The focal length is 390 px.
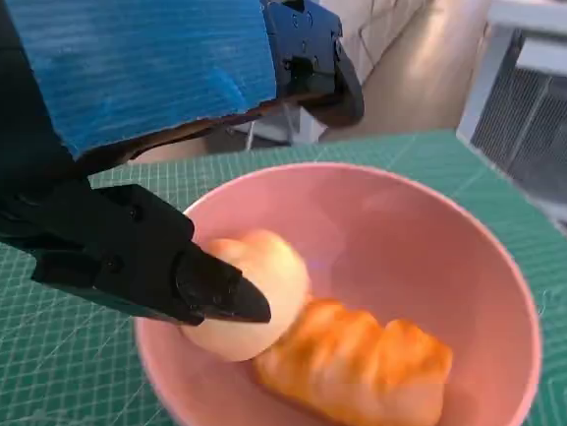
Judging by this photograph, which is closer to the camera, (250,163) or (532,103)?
(250,163)

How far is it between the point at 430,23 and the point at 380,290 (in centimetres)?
260.4

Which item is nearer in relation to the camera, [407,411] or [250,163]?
[407,411]

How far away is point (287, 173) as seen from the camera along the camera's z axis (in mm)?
267

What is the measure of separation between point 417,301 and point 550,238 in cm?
19.8

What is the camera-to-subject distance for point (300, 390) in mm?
180

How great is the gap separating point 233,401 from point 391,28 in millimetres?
1928

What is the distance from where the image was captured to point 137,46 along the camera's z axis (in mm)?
57

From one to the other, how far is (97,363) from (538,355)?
0.26 metres

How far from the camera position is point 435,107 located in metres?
1.63

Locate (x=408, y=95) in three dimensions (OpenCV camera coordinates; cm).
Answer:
(55.7, -52.2, 171.2)

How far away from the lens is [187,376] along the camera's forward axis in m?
0.18

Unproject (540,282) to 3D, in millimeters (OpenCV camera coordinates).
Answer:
(218, 59, 322)

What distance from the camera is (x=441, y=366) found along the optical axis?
0.17 meters

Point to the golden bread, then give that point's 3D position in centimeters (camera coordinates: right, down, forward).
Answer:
(361,368), at (3.5, 6.9, 17.1)

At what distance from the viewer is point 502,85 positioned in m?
1.03

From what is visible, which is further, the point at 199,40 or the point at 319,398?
the point at 319,398

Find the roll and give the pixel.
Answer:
(271, 298)

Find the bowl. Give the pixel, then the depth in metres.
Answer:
(415,250), 0.263 metres

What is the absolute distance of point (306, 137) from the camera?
1391 mm
